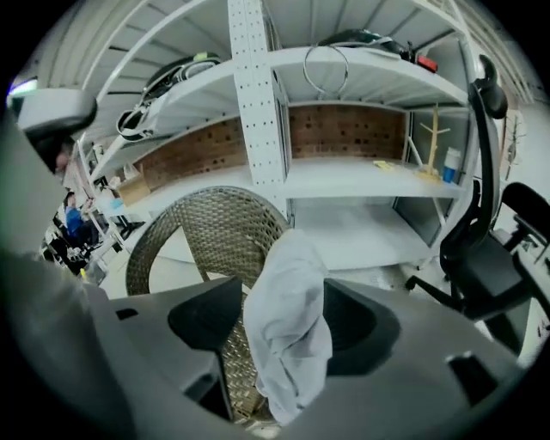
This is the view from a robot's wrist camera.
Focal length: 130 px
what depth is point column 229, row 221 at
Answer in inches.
12.1
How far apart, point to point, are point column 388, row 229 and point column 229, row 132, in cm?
139.6
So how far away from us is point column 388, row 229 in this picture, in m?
0.740
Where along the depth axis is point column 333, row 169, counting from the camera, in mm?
543
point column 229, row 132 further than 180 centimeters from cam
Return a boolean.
false
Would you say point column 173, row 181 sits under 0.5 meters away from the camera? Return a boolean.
false
